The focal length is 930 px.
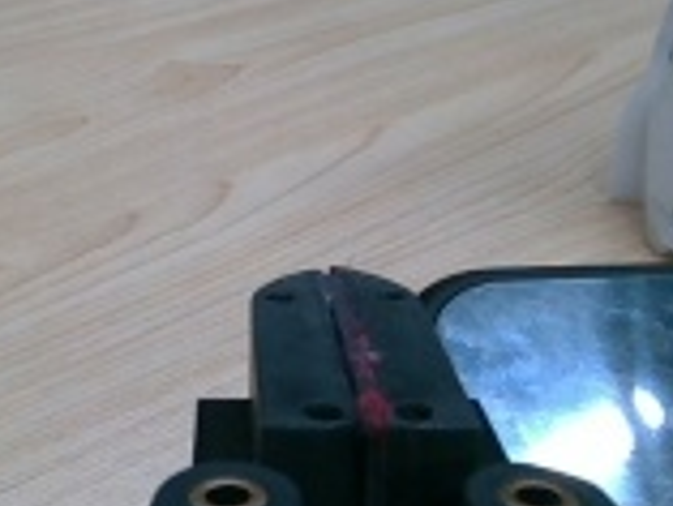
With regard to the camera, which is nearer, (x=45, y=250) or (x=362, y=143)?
(x=45, y=250)

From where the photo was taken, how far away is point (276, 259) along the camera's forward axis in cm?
27.5

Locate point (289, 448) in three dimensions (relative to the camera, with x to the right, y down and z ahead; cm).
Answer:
(-0.4, 1.7, 8.0)

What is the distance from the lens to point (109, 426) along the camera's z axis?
8.67 inches

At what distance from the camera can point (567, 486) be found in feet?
0.250

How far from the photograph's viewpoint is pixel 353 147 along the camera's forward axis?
324 mm

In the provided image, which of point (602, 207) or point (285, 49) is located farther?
point (285, 49)

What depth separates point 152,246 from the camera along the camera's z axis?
0.897 feet

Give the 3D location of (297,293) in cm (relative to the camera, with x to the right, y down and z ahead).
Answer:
(-0.5, 0.5, 11.6)

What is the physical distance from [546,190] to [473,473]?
0.802 ft

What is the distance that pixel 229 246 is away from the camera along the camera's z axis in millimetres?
277

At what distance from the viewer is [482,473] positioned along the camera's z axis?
77 millimetres

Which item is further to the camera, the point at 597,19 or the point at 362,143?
the point at 597,19

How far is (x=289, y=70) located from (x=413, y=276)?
0.122 meters

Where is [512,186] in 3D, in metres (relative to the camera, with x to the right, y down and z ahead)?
(0.057, -0.021, 0.317)

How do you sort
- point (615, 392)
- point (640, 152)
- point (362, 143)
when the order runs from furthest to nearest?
point (362, 143) > point (640, 152) > point (615, 392)

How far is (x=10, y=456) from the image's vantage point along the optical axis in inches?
8.27

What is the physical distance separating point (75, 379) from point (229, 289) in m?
0.053

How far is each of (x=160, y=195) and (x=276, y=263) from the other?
1.88 inches

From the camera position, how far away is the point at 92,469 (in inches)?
8.28

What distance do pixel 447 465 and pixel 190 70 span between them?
29.5 cm

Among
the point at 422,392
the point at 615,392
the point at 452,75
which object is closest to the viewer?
the point at 422,392

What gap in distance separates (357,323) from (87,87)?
26.4 cm
